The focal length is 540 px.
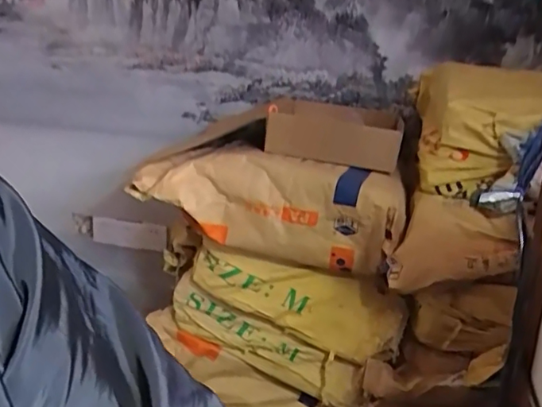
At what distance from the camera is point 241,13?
1475 mm

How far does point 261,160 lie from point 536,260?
2.089ft

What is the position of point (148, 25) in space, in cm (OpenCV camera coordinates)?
(-36.9, -53.6, 162.6)

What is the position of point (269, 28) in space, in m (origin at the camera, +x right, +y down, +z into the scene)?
(-0.003, -0.496, 1.532)

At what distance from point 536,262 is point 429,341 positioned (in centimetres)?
58.1

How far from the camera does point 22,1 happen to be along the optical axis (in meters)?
1.758

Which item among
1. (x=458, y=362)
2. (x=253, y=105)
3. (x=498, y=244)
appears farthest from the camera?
(x=253, y=105)

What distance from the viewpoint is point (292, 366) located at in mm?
1153

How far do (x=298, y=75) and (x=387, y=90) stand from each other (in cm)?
24.7

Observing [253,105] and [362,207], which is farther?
[253,105]

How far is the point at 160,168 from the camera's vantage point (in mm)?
1187

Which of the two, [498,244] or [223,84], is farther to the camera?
[223,84]

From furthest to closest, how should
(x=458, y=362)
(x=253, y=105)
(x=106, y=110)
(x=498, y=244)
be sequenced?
(x=106, y=110)
(x=253, y=105)
(x=458, y=362)
(x=498, y=244)

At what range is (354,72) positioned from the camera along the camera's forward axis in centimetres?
148.2

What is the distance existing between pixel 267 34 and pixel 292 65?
13.0 cm

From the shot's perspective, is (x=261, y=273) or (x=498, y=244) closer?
(x=498, y=244)

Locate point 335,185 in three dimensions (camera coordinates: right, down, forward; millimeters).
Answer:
(120, -33, 999)

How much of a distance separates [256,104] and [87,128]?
622 mm

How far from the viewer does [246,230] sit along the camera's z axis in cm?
109.2

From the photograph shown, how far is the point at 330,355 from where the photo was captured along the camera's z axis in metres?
1.086

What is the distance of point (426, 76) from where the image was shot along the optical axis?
1.423 metres

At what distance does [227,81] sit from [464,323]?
3.130 feet

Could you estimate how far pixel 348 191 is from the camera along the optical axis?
1.018m
